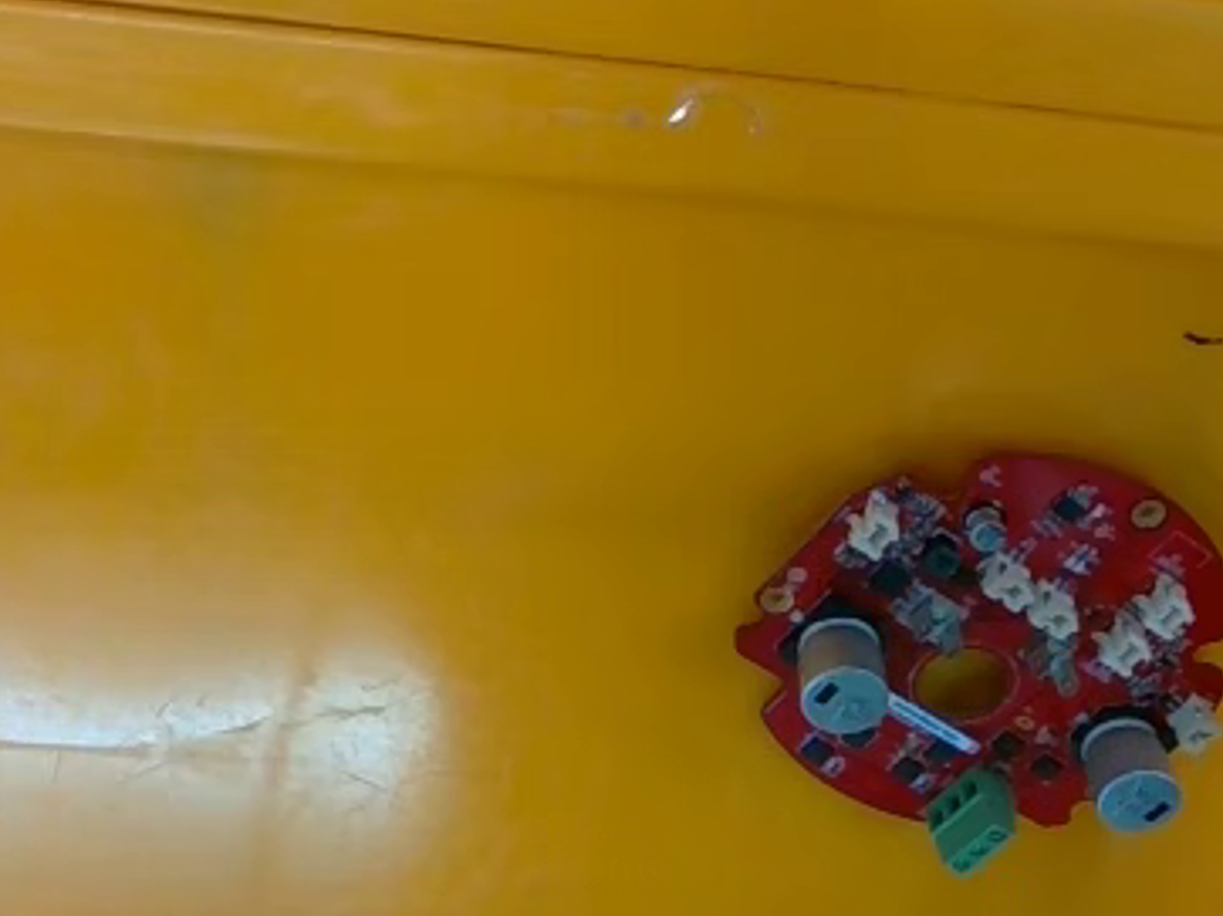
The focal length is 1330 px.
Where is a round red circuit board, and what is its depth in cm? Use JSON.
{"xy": [1089, 569], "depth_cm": 24.4}
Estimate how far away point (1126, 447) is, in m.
0.251
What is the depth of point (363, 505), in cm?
24.4
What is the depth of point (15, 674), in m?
0.252
